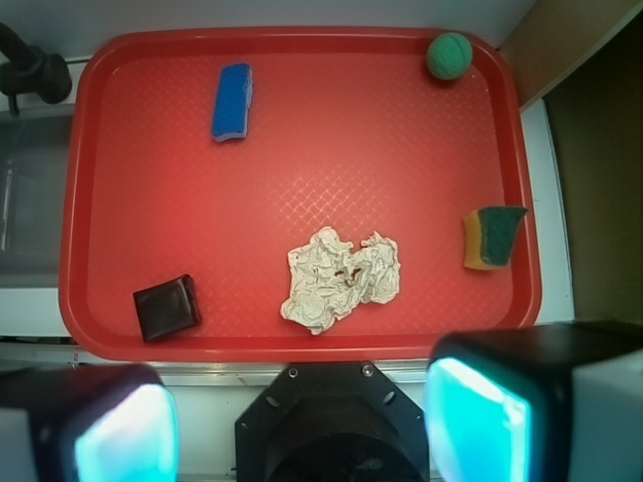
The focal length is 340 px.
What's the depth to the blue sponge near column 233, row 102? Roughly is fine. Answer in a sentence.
The camera depth at the blue sponge near column 233, row 102 is 285 mm.
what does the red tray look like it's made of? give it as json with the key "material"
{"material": "plastic"}
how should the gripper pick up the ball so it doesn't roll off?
close slowly around its middle
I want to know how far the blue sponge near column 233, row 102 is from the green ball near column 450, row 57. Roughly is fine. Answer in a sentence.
The estimated distance from the green ball near column 450, row 57 to the blue sponge near column 233, row 102 is 191 mm.
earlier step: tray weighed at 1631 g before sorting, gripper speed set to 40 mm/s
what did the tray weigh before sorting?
the tray weighed 1631 g before sorting.
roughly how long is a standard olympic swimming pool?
50 metres
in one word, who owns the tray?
unknown
